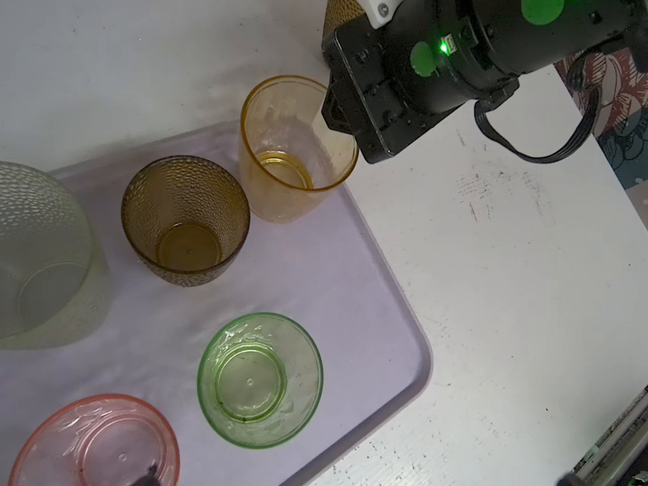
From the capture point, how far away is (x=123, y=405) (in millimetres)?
233

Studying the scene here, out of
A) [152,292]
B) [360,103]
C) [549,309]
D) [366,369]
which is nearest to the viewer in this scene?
[360,103]

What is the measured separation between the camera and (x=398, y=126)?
21.7 centimetres

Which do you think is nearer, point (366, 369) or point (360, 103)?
point (360, 103)

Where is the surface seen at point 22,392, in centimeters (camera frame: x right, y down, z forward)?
(-19.3, 9.0, 26.8)

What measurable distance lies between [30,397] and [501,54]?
32.9cm

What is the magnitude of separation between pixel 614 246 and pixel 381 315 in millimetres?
339

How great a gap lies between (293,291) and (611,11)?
0.266 meters

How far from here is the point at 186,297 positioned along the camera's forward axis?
315 mm

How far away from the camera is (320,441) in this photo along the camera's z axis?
0.308 meters

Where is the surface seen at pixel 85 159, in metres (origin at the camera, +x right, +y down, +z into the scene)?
(-0.182, -0.059, 0.328)

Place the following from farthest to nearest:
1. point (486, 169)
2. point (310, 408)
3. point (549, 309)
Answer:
point (486, 169) → point (549, 309) → point (310, 408)

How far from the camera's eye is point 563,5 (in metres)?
0.141

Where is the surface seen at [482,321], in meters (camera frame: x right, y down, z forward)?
(0.161, 0.074, 0.386)

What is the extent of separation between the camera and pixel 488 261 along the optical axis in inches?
16.16

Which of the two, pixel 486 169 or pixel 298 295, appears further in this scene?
pixel 486 169

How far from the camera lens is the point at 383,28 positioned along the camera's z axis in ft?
0.705

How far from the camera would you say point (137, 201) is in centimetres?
26.2

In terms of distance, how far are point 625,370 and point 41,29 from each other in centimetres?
64.7

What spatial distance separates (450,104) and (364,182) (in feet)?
0.619

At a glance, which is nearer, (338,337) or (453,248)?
(338,337)

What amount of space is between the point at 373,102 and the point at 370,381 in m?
0.217

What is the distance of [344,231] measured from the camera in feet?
1.213
